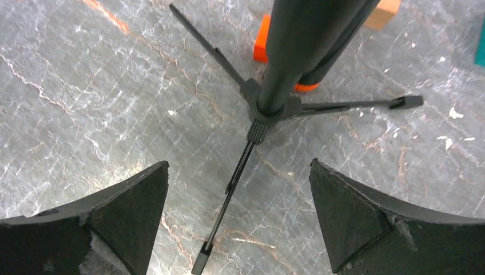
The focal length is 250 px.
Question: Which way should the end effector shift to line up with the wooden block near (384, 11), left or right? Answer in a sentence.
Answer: Relative to my fingers, the wooden block near (384, 11) is on my right.

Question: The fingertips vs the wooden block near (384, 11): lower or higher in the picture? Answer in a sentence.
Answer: The fingertips are lower in the picture.

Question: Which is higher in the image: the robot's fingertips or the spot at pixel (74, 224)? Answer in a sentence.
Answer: In the image, the robot's fingertips appear higher than the spot at pixel (74, 224).

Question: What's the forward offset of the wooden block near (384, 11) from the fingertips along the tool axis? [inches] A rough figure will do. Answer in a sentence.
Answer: Along the gripper's pointing direction, the wooden block near (384, 11) lies ahead of the fingertips by 4 in.

